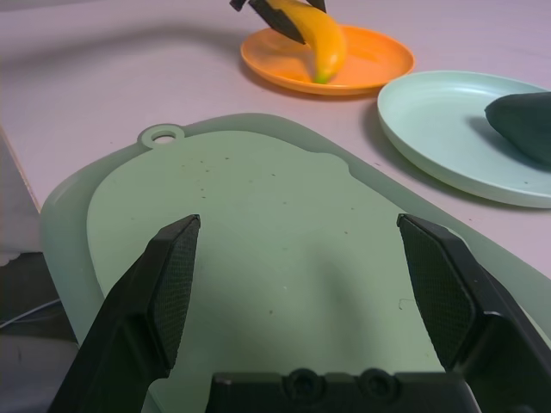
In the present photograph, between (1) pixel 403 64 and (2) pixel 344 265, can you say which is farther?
(1) pixel 403 64

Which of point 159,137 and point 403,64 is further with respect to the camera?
point 403,64

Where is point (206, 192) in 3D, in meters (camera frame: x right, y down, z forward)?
(-0.045, -0.009, 0.238)

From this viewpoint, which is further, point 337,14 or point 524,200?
point 337,14

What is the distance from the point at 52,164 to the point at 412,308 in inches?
10.46

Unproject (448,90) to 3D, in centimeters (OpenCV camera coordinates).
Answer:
(18.3, -11.8, 34.6)

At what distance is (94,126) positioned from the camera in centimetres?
29.4

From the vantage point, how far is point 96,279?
186mm

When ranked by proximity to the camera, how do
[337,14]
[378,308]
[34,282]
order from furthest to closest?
[34,282], [337,14], [378,308]

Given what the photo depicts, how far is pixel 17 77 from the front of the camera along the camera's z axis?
35.6 cm

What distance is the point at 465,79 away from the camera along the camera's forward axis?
1.140ft

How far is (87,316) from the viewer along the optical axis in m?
0.17

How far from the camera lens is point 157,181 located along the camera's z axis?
24.3cm

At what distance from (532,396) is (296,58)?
0.40m

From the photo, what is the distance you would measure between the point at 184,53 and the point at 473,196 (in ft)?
1.17

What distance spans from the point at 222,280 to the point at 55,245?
103 mm

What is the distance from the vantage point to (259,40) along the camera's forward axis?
42.0cm

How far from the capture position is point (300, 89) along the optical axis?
342mm

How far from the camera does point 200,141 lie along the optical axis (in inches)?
11.06

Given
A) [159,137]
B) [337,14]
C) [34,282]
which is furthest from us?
[34,282]

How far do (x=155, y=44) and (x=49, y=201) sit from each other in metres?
0.30

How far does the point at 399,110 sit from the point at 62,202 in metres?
0.29

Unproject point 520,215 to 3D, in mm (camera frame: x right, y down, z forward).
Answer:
(169, 7, 228)
